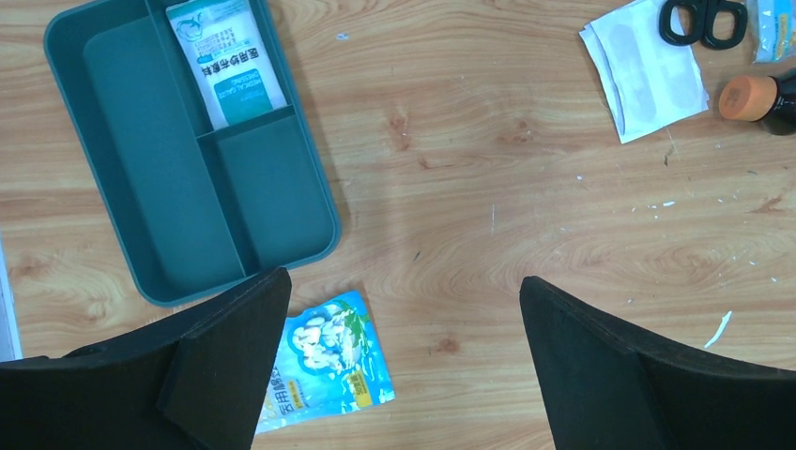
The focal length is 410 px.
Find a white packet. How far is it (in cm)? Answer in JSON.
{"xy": [214, 25], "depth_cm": 29.3}
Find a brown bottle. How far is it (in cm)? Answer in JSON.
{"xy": [758, 97], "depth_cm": 25.8}
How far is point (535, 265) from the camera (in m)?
0.309
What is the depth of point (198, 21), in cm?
29.3
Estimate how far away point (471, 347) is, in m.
0.316
